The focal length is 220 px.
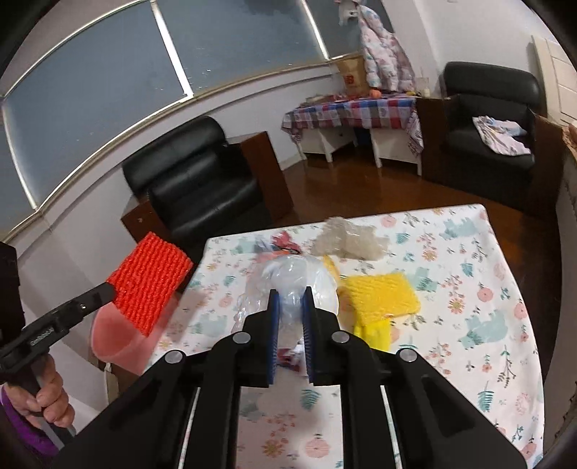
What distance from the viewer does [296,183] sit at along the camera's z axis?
178.9 cm

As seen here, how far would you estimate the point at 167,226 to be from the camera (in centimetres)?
107.4

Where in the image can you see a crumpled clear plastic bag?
[296, 281]

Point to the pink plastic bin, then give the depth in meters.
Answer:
[119,342], 0.349 meters

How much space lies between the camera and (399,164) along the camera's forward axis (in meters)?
1.50

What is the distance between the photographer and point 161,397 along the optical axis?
0.04m

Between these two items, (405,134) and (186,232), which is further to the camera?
(405,134)

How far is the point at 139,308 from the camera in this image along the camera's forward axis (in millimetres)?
166

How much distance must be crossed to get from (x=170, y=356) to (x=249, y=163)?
1.17 meters

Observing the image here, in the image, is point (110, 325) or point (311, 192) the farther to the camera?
point (311, 192)

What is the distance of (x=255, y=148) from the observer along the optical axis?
111.8 centimetres

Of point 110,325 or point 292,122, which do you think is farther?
point 292,122

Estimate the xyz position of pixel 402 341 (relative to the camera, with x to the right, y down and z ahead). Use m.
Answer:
(0.116, 0.107, 0.189)

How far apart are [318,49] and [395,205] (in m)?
2.04

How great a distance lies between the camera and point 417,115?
3.190ft

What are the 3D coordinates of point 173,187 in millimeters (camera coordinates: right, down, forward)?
(-779, -338, 1320)

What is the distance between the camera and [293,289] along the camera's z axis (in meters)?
0.12

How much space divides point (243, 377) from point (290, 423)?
0.16 m

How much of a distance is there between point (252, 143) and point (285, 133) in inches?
41.98
